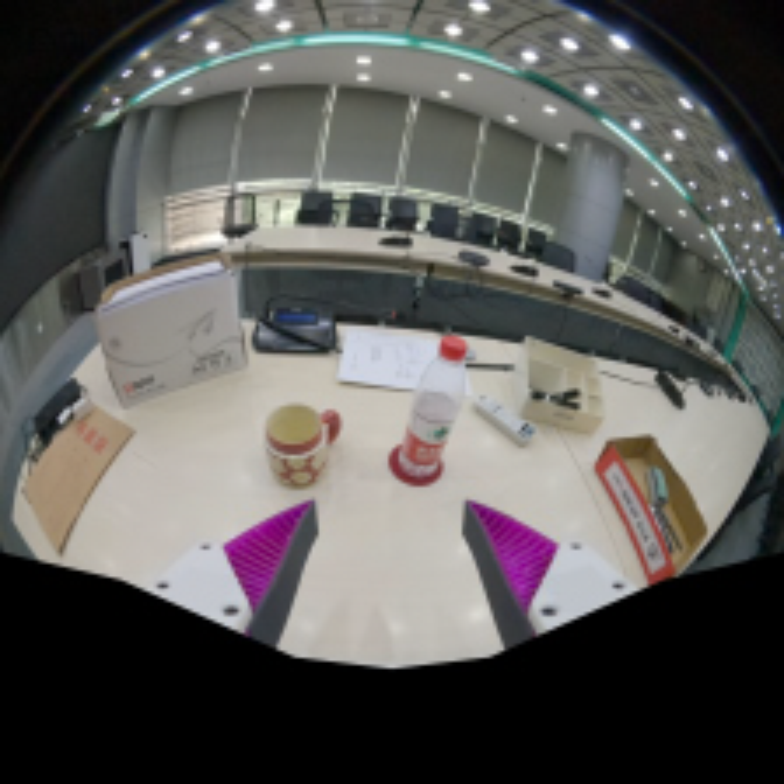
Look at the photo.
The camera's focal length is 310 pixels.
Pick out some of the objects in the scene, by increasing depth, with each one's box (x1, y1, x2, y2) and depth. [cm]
1. plastic water bottle: [388, 336, 466, 483]; 36.8 cm
2. red patterned mug: [266, 402, 343, 486]; 37.0 cm
3. white cardboard box: [94, 256, 248, 406]; 44.0 cm
4. white remote control: [476, 396, 536, 444]; 55.3 cm
5. beige storage box: [511, 336, 606, 434]; 64.4 cm
6. white paper sheet: [340, 329, 441, 388]; 68.3 cm
7. black office chair: [616, 276, 651, 304]; 283.0 cm
8. black office chair: [539, 242, 574, 273]; 284.7 cm
9. black office chair: [220, 192, 259, 238]; 363.9 cm
10. black office chair: [298, 189, 336, 224]; 364.5 cm
11. black office chair: [346, 192, 382, 228]; 384.8 cm
12. black office chair: [427, 203, 458, 238]; 385.9 cm
13. black office chair: [385, 196, 420, 231]; 412.3 cm
14. black office chair: [466, 214, 497, 248]; 428.6 cm
15. black office chair: [497, 220, 522, 256]; 478.1 cm
16. black office chair: [525, 228, 546, 259]; 497.6 cm

